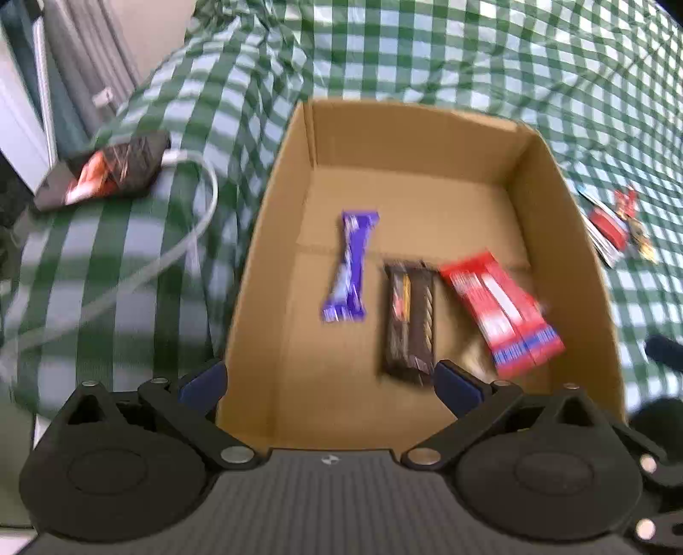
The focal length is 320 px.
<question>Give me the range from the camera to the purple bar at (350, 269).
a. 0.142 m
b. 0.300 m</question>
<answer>b</answer>
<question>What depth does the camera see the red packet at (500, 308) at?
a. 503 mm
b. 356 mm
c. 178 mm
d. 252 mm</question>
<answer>d</answer>
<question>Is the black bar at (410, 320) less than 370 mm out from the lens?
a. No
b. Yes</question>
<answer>b</answer>
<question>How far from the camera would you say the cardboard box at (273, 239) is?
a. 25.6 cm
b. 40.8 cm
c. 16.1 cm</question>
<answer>a</answer>
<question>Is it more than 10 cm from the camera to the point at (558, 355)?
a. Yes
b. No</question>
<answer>a</answer>
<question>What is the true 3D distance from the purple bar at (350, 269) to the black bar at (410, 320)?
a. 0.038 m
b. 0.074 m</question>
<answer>b</answer>
